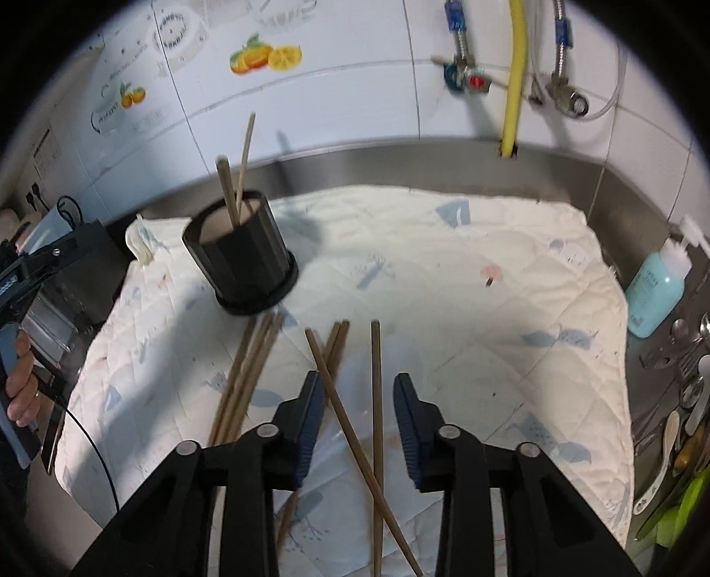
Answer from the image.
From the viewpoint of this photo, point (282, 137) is 32 cm away.
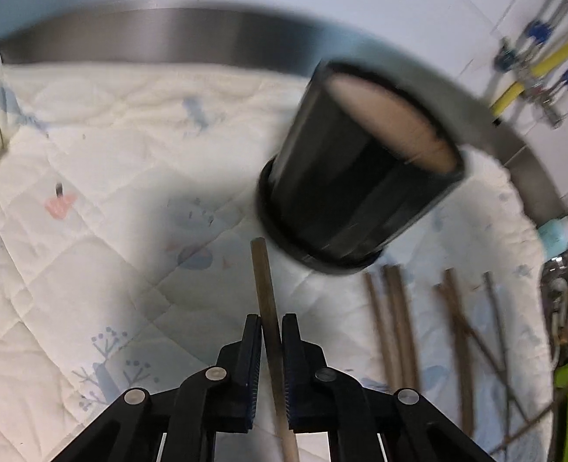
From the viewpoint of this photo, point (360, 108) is 15 cm away.
